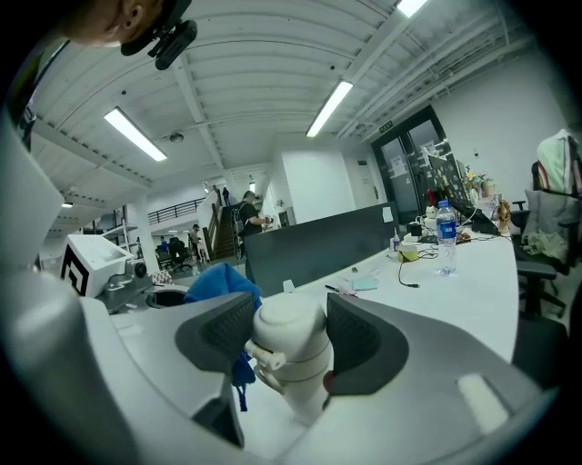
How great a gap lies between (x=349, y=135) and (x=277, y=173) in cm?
208.0

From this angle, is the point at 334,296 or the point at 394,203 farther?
the point at 394,203

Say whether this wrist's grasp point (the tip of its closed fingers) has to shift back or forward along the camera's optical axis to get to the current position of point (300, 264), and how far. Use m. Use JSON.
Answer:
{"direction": "forward", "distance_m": 0.411}

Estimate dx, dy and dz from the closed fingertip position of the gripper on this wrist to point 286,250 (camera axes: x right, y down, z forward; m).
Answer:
(-0.009, 0.029, 0.393)

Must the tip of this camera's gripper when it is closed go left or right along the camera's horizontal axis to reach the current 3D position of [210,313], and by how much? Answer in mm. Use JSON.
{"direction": "left", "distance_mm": 31}

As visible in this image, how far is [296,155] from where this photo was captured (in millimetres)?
2562

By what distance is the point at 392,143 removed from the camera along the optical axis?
2.609 meters

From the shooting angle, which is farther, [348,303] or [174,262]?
[174,262]

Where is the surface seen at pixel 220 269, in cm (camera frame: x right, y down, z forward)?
(-7.4, 4.4, 13.2)

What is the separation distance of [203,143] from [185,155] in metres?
0.524

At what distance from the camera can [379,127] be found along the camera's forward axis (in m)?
2.175

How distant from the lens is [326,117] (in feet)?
5.582

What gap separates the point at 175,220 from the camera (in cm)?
377.8

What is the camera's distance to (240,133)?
218.5 centimetres

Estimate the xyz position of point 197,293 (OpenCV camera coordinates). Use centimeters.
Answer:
(-7.9, 5.6, 9.7)

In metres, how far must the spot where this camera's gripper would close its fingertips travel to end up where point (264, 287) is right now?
0.417

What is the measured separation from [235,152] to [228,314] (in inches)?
135.12

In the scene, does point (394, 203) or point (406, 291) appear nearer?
point (406, 291)

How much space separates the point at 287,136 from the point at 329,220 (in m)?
2.715

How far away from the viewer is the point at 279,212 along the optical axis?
10.561 ft

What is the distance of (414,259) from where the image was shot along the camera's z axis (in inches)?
17.93

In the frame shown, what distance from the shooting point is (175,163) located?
2338 millimetres

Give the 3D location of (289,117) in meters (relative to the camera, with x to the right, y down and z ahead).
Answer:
(-0.029, -1.986, 2.091)

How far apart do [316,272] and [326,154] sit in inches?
113.39

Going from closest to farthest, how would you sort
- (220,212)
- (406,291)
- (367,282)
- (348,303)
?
(348,303)
(406,291)
(367,282)
(220,212)

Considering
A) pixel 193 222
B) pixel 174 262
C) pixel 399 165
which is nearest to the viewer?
pixel 399 165

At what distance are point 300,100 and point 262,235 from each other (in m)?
2.440
